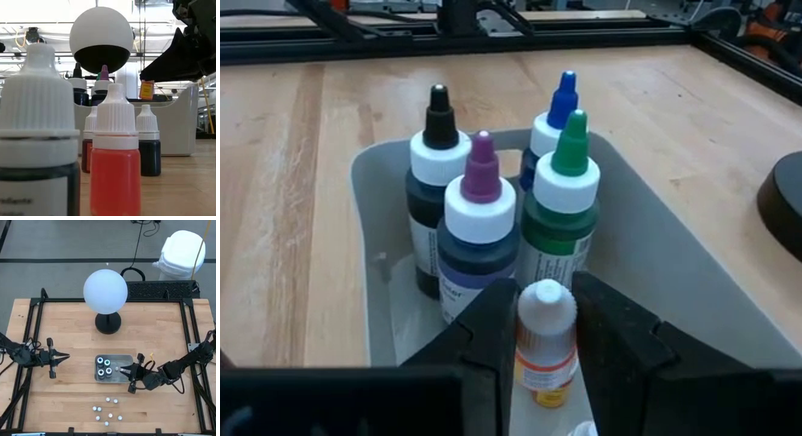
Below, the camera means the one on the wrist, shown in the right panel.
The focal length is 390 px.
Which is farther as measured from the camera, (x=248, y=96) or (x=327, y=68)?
(x=327, y=68)

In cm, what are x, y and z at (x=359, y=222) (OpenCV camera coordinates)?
(-7.2, 0.2, 18.4)

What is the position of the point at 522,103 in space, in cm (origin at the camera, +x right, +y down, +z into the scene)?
(1.2, -12.4, 42.5)

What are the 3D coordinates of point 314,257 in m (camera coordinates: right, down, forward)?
(-0.125, 0.025, 0.246)

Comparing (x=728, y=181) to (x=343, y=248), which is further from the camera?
(x=728, y=181)

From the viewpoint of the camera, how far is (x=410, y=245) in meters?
0.243

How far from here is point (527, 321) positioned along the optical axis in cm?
9.2

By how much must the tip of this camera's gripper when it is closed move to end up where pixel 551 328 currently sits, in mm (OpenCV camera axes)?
(0, 7, -17)

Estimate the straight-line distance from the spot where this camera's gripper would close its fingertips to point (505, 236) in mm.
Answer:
47

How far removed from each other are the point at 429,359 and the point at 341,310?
181 millimetres

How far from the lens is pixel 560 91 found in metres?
0.179

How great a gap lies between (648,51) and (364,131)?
0.432m

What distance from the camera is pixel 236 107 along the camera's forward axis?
376 millimetres

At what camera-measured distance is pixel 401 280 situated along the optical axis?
235mm

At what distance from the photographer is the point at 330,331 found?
209mm

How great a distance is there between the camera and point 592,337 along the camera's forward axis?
3.34 inches

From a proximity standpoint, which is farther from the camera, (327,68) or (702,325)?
(327,68)

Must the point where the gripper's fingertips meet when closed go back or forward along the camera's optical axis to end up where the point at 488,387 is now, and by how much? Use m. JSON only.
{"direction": "back", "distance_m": 0.055}

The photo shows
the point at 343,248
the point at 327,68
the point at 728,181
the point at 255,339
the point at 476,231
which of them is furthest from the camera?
the point at 327,68

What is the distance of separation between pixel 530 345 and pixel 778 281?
0.780ft

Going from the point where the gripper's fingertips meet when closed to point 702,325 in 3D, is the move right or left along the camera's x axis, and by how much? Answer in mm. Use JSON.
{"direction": "right", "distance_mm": 72}

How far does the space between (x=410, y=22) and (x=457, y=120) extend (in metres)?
0.250

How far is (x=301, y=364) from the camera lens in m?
0.194

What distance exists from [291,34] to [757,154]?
54.5 centimetres

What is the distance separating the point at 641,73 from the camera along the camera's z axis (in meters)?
0.511

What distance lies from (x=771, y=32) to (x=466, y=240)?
2.930m

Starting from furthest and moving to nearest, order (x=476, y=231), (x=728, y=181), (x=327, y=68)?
(x=327, y=68) → (x=728, y=181) → (x=476, y=231)
